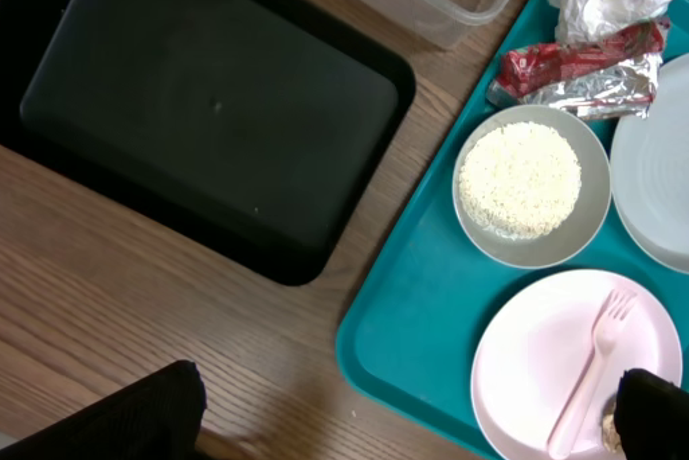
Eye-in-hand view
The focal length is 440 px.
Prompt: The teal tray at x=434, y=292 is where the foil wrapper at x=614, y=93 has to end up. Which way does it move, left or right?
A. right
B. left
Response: B.

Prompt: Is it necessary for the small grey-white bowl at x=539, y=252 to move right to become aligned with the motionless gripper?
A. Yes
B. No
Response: B.

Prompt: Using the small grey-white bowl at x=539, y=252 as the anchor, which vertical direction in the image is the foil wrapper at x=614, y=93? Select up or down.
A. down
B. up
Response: B.

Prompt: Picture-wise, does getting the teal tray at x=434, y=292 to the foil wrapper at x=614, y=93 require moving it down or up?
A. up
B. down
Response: A.

